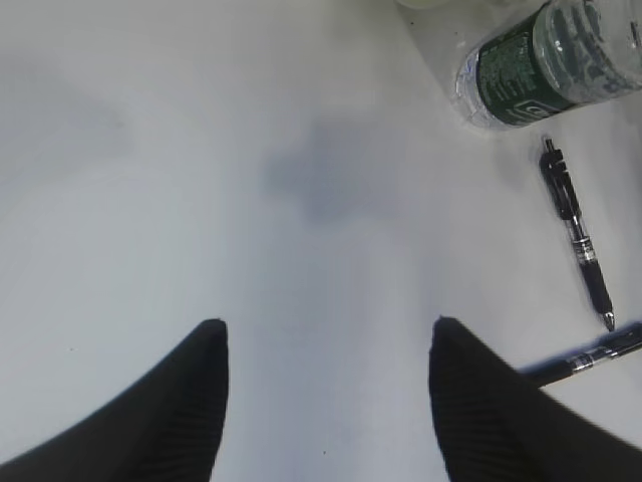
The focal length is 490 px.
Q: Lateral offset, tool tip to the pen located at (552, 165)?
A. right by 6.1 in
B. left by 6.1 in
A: A
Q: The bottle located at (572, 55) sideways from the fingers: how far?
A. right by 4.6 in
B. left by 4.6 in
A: A
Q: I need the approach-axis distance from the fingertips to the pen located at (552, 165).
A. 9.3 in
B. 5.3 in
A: A
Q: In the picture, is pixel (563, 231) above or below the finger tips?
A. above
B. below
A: A
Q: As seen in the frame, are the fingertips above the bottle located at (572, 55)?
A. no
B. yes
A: A
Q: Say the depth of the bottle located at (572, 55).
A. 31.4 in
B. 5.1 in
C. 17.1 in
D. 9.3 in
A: D
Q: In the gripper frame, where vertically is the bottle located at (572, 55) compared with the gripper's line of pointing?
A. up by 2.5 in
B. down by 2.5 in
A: A
